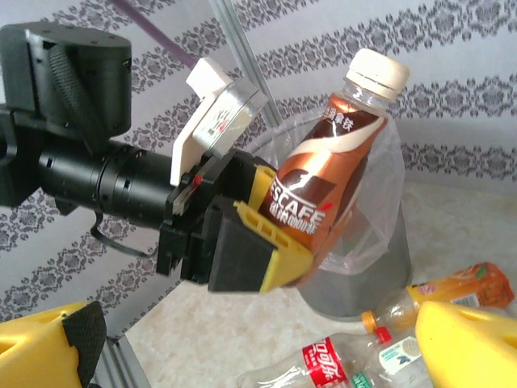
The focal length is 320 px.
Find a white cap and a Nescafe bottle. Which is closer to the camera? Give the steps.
White cap: at (372, 70), depth ~ 17.3 cm
Nescafe bottle: at (311, 196), depth ~ 19.6 cm
Compare the depths: 17.3 < 19.6
Closer: white cap
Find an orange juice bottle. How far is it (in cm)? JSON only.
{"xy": [478, 286], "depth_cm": 43.2}
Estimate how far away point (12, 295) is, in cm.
67.2
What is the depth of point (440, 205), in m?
0.657
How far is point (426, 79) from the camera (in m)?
0.583
